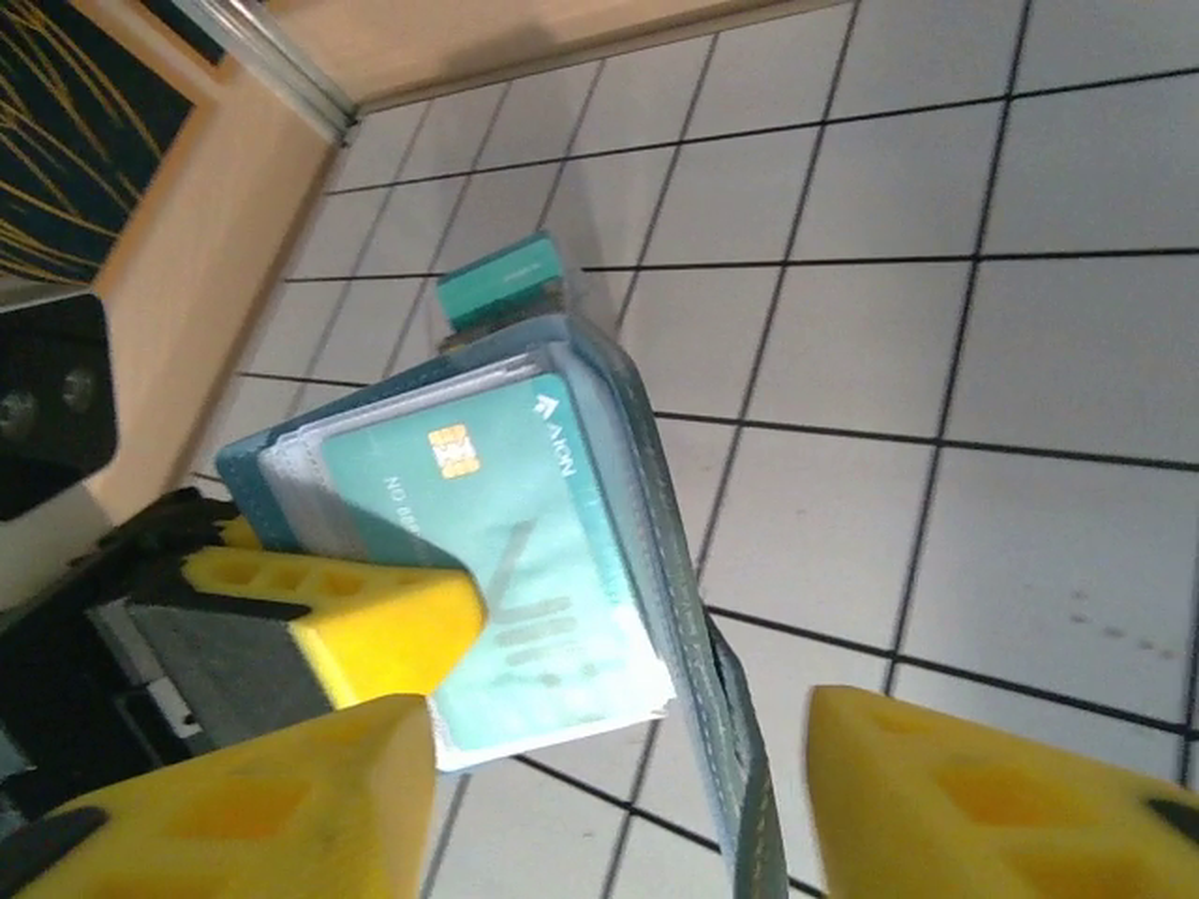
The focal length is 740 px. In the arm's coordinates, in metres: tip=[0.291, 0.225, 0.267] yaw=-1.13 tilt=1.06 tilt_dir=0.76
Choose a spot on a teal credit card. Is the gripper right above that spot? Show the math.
Teal credit card: at (544, 542)
Spot straight below the gripper: (934, 820)
Error right in the image ≈ -0.036 m
Error up in the image ≈ 0.047 m
Image right, in the arm's axes = (cos(yaw), sin(yaw)) = (cos(-1.13), sin(-1.13)) = (0.427, -0.904)
Image up, in the arm's axes = (-sin(yaw), cos(yaw)) = (0.904, 0.427)
Move = error right × image right + error up × image up = -0.036 × (0.427, -0.904) + 0.047 × (0.904, 0.427) = (0.027, 0.053) m
New position = tip + move = (0.291, 0.225) + (0.027, 0.053) = (0.318, 0.278) m
Distance to move = √(0.027² + 0.053²) = 0.059 m
Lined up (within 0.02 m)? 0.059 ≥ 0.02, so no
